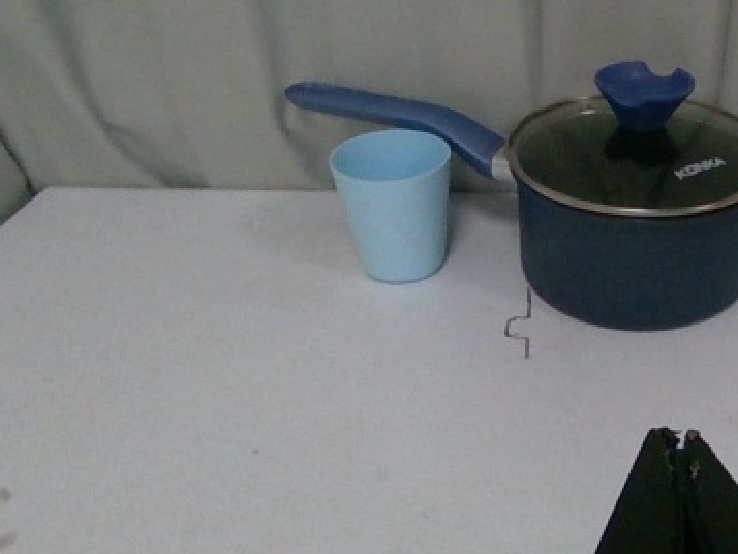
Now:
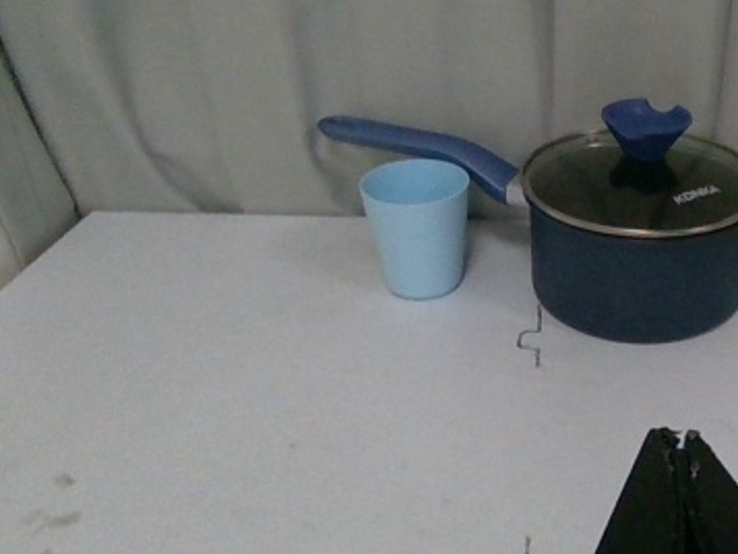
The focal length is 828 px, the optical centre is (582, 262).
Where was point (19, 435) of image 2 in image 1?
out of view
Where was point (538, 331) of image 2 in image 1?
[527, 318]
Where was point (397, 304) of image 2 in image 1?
[375, 289]
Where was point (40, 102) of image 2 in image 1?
out of view
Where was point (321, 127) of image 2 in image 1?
[289, 95]
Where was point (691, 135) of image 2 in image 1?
[694, 101]
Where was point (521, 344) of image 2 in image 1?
[509, 332]
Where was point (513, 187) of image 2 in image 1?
[499, 160]
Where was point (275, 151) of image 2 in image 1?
[241, 122]
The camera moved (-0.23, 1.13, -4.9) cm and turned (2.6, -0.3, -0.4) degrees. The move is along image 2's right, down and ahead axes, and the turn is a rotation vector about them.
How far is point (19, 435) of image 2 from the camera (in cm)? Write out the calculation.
Match in image 1: out of view, so can't triangulate
Depth ≈ 48.1 cm
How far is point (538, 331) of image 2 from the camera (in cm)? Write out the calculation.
Match in image 1: (527, 318)
Lens distortion: small
Without the rotation = (527, 318) rotated by (-2.6, 0.3, 0.4) degrees = (531, 355)
Parallax in y = 355 − 331 = 24 px
Pixels from centre = 355 − 262 = 93 px
Depth = (focal length × move down − pixels from centre × move ahead) ÷ parallax = (828 × 1.13 − 93 × (-4.9)) ÷ 24 = (935.64 − (-455.7)) ÷ 24 = 1391.34 ÷ 24 = 58.0 cm
